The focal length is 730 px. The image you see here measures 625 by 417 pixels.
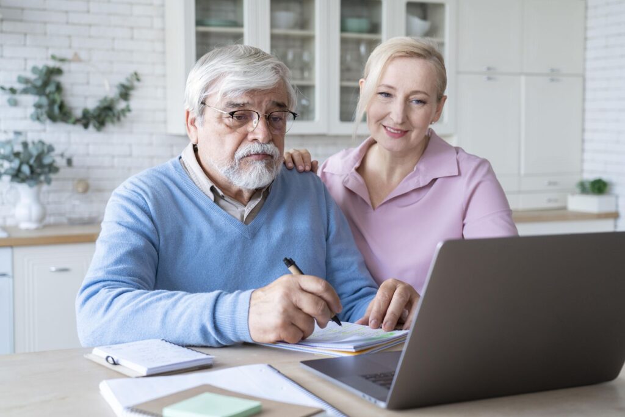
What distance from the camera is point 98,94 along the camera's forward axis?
421cm

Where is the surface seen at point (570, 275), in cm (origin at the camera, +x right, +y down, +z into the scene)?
(38, 10, 109)

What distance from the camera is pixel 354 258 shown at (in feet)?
6.93

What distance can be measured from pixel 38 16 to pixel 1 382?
10.8 feet

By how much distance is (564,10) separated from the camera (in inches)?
199

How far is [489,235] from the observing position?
87.1 inches

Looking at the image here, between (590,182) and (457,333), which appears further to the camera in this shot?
(590,182)

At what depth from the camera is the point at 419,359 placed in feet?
3.43

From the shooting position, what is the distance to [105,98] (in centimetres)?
418

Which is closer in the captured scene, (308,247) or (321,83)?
(308,247)

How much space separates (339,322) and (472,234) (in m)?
0.80

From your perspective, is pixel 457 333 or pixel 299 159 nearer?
pixel 457 333

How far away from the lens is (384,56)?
2.31 m

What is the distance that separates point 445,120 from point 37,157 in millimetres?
2476

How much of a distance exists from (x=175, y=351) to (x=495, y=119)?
12.9ft

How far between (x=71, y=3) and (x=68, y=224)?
4.10 feet

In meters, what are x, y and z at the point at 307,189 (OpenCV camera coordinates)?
(-0.01, -0.06, 2.15)

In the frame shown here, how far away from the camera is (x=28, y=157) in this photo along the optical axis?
3.87m

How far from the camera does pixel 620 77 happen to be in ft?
16.2

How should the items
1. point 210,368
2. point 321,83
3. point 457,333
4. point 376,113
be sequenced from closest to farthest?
1. point 457,333
2. point 210,368
3. point 376,113
4. point 321,83

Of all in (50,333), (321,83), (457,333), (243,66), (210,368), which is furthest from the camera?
(321,83)

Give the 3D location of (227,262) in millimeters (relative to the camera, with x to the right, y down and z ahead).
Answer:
(-221, 139, 1889)

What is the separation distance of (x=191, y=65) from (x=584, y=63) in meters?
2.84
